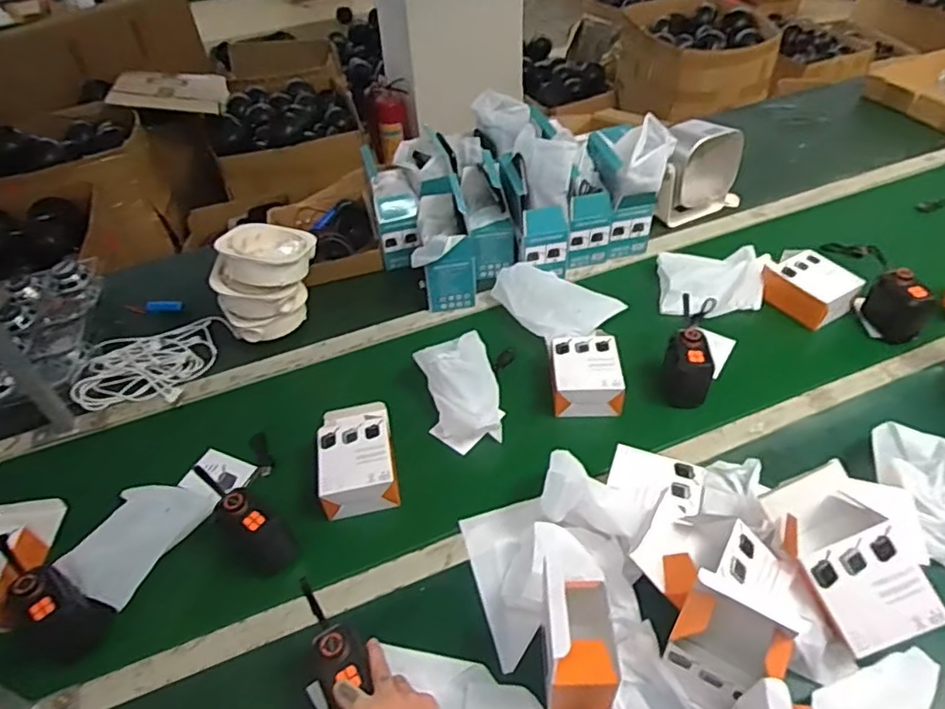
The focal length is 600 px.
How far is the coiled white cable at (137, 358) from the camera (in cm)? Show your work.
Edge pixels: (70, 386), (218, 351)
True span ≈ 26.9 cm
Apparent span = √((218 − 70)² + (386 − 351)²) = 152 px
Distance from the camera = focal length × true span ÷ apparent span = 600 × 26.9 ÷ 152 = 106.2 cm
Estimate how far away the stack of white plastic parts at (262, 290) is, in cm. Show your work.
Edge pixels: (259, 222), (259, 343)
True span ≈ 20.8 cm
Apparent span = 343 − 222 = 121 px
Distance from the camera = focal length × true span ÷ apparent span = 600 × 20.8 ÷ 121 = 103.1 cm
